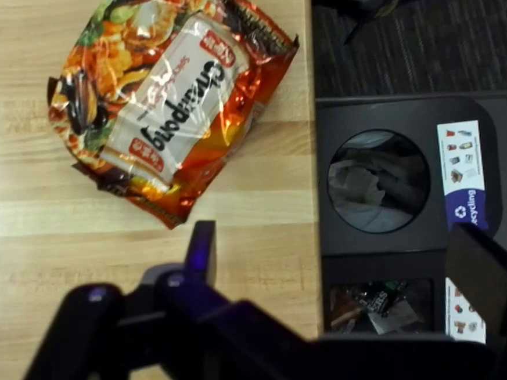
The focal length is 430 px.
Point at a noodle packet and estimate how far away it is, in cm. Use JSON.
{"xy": [173, 97], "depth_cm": 29.1}
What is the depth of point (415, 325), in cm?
96.2
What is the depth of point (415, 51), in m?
1.347
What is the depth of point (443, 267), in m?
0.807
